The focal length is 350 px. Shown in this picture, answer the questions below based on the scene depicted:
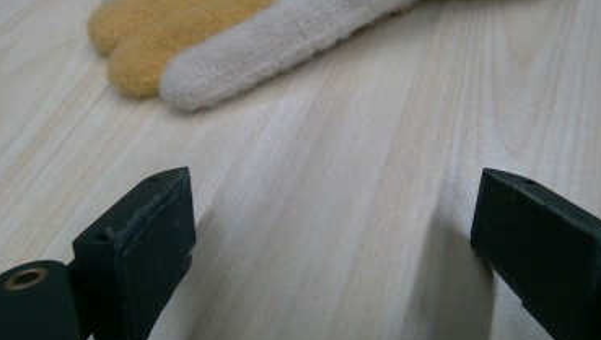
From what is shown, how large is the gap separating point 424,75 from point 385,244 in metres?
0.069

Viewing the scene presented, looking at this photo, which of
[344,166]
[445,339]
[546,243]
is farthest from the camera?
[344,166]

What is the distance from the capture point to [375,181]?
0.371 feet

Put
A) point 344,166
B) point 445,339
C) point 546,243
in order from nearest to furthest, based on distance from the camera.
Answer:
point 546,243 → point 445,339 → point 344,166

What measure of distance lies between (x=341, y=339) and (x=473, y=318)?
0.036 meters

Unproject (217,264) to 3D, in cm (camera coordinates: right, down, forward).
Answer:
(-2.4, 2.7, 10.1)

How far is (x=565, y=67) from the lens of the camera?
13.5 centimetres

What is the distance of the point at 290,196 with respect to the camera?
0.364 ft

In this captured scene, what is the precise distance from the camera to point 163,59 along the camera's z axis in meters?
0.123

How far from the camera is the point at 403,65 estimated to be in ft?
0.444

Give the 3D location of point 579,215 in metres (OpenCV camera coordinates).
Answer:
(0.051, 0.008, 0.064)

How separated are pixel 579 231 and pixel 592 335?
1.8 cm

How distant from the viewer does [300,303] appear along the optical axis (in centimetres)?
9.6

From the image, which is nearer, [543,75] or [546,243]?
[546,243]

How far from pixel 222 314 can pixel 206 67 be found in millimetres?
80

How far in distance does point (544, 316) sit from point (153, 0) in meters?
0.155

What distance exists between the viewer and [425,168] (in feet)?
0.378

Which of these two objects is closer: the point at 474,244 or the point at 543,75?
the point at 474,244

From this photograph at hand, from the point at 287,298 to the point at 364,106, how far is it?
7.0cm

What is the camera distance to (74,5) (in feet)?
0.494

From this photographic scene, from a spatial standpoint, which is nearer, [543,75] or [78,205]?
[78,205]

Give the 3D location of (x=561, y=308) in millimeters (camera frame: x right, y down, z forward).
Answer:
(48, 26, 65)

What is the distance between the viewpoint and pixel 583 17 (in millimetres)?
148
